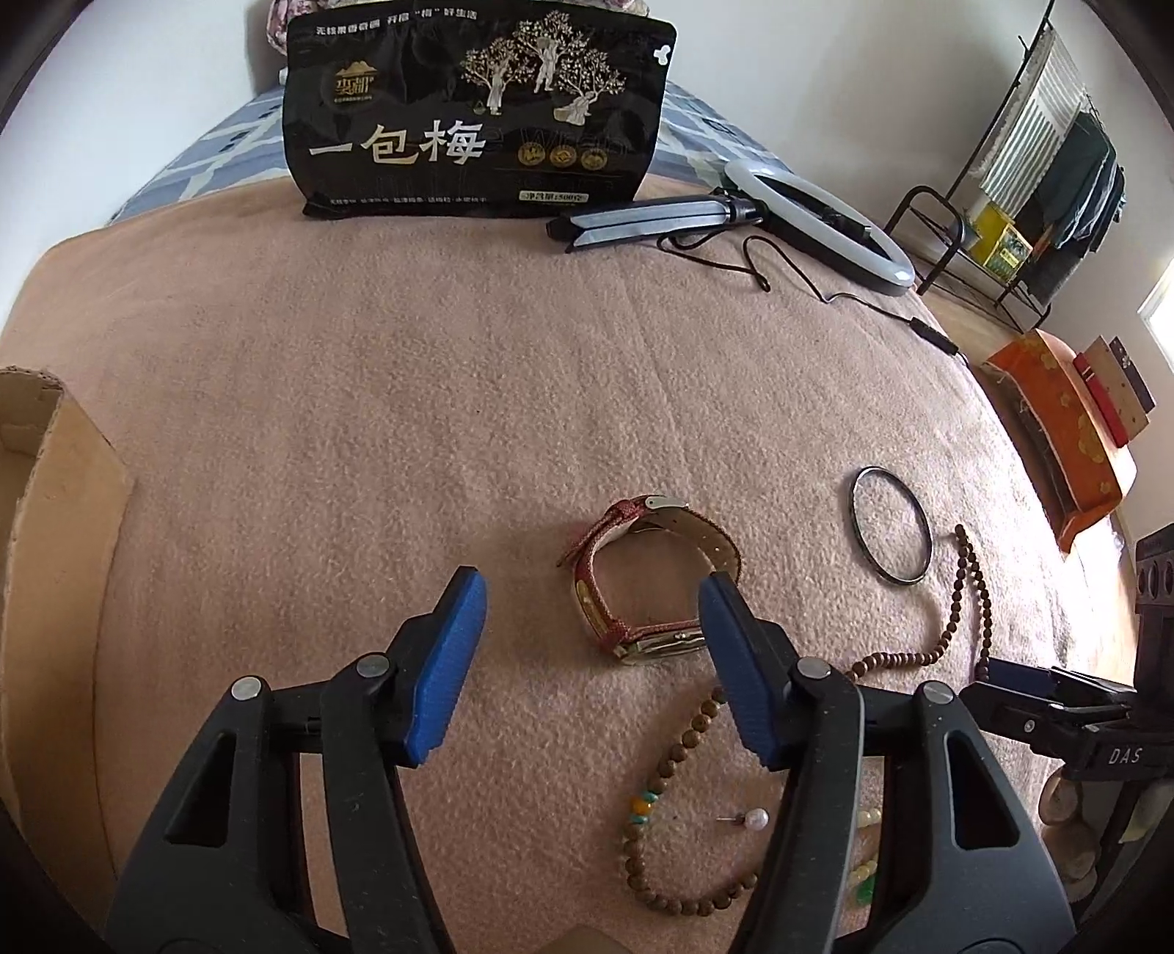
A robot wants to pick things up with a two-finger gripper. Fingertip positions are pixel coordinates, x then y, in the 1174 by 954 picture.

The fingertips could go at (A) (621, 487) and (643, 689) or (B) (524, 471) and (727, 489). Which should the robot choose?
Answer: A

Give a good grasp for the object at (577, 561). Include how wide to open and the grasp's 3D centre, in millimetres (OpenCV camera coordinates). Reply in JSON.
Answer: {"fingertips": [[624, 493], [630, 680]], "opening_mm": 69, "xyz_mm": [14, 40, 153]}

